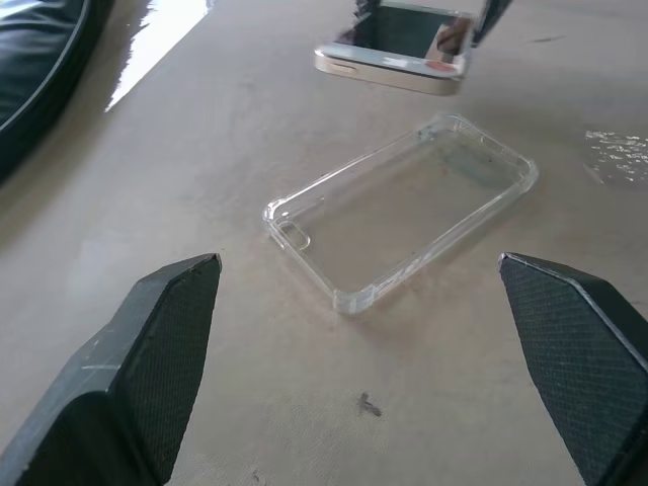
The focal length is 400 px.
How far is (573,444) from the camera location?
0.07 metres

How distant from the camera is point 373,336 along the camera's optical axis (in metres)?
0.15

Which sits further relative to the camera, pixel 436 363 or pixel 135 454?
pixel 436 363

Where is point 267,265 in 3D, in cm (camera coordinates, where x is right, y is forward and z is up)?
(-2.4, 17.5, -1.0)

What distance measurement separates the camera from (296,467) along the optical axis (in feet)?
0.42

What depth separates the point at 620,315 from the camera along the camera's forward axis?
6.7 cm

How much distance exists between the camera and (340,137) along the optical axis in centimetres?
22.9

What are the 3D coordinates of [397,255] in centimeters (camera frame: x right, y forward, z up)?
(3.2, 17.5, -0.5)

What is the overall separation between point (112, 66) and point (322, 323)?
0.24 metres

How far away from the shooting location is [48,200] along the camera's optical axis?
19.9cm

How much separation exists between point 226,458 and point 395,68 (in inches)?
6.24

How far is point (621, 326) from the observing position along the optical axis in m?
0.07

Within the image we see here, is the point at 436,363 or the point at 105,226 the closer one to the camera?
the point at 436,363

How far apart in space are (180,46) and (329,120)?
0.490 ft

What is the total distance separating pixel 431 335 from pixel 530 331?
68mm

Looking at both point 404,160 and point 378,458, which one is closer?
point 378,458

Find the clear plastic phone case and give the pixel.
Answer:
(400, 208)

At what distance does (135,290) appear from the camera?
0.247 ft
